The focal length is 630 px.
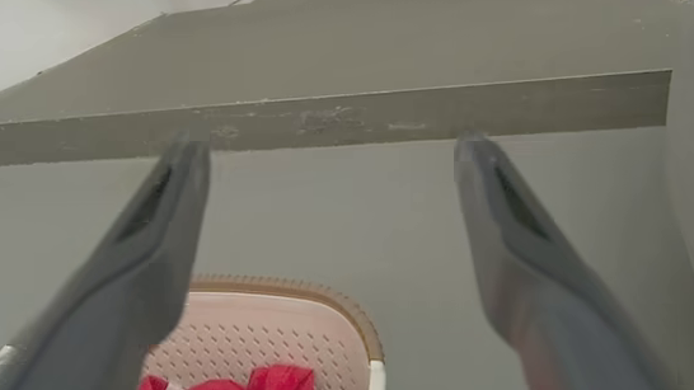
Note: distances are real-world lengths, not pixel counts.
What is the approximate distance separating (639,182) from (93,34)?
2.438 ft

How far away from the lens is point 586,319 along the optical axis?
7.6cm

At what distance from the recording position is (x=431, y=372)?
52.0 centimetres

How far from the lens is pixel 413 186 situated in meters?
0.657

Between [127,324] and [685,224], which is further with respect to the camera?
[685,224]

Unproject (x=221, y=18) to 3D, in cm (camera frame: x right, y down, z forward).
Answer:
(-17.9, -25.7, 86.9)

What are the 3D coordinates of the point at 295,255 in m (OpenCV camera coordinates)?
(-0.050, 0.059, 0.631)

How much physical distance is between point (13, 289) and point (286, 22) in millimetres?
463

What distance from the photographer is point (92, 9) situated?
2.809 ft

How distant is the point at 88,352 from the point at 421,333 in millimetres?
490

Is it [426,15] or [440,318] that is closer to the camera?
[440,318]

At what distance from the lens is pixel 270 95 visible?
2.297ft

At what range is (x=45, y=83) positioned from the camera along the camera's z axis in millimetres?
841

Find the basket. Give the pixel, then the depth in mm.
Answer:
[285, 346], 475 mm

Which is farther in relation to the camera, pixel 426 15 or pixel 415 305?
pixel 426 15

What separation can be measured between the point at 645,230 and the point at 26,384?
1.893ft

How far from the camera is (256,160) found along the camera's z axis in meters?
0.737

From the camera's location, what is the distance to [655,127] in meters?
0.635
